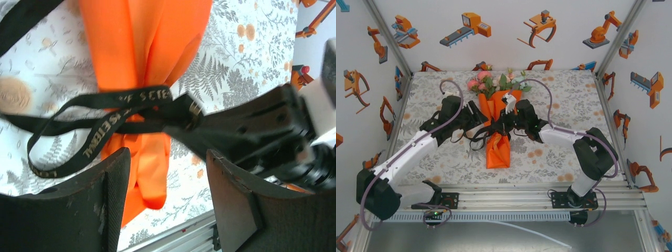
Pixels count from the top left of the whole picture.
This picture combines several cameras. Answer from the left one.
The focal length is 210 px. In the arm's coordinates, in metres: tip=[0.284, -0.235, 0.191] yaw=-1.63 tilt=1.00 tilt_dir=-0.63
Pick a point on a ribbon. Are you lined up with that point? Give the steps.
Ribbon: pixel (144, 96)
Where the gripper would land if it went straight down: (105, 136)
Gap right in the picture ≈ 0.047 m
Gap up in the picture ≈ 0.047 m
Picture right, in the arm's axes = (cos(yaw), sin(yaw)) = (cos(-1.63), sin(-1.63)) = (-0.059, -0.998)
Picture up, in the arm's axes = (-sin(yaw), cos(yaw)) = (0.998, -0.059)
Move = gap right · picture right + gap up · picture up = 0.047 · (-0.059, -0.998) + 0.047 · (0.998, -0.059) = (0.044, -0.050) m
Target = tip + move = (0.284, -0.235) + (0.044, -0.050) = (0.328, -0.285) m
Length of the move = √(0.044² + (-0.050)²) = 0.067 m
Lined up (within 0.02 m)? 0.067 ≥ 0.02, so no
